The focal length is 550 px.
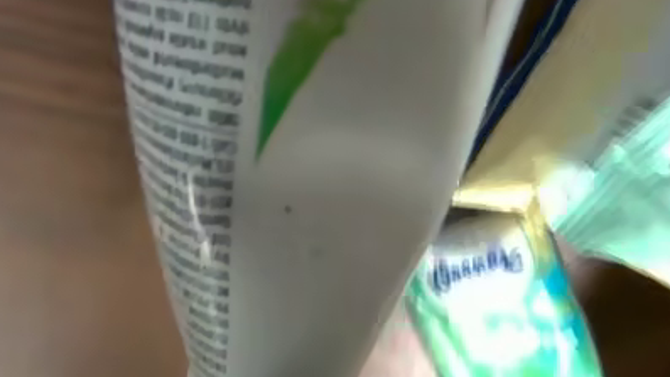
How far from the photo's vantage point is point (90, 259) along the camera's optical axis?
21.6cm

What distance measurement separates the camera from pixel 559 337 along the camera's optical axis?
0.190 m

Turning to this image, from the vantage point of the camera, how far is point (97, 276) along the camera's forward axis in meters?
0.219

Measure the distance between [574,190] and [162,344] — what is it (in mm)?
175

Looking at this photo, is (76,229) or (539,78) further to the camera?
(76,229)

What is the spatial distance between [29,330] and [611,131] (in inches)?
9.33

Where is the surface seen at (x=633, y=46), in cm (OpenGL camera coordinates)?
(6.9, 3.3, -13.7)

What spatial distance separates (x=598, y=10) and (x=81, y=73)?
0.160 metres

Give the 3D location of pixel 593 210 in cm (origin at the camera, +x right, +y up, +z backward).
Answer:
(6.3, -0.5, -14.3)

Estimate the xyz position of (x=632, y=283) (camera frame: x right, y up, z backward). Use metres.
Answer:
(0.109, -0.035, -0.217)

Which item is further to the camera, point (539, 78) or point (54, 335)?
point (54, 335)

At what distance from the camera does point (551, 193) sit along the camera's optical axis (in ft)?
0.509

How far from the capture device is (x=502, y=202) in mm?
174

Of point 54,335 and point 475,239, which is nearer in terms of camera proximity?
point 475,239

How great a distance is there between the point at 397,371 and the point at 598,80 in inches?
5.75

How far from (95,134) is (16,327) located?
10.7 centimetres

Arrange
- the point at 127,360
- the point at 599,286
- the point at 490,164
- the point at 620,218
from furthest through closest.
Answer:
the point at 127,360 → the point at 599,286 → the point at 490,164 → the point at 620,218

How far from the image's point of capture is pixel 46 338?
23.4 cm

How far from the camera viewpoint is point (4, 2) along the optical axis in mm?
174

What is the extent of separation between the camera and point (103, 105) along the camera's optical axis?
0.621 ft

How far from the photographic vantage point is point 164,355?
9.32 inches

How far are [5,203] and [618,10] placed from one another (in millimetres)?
216

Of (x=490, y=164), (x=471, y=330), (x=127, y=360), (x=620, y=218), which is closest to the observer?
(x=620, y=218)
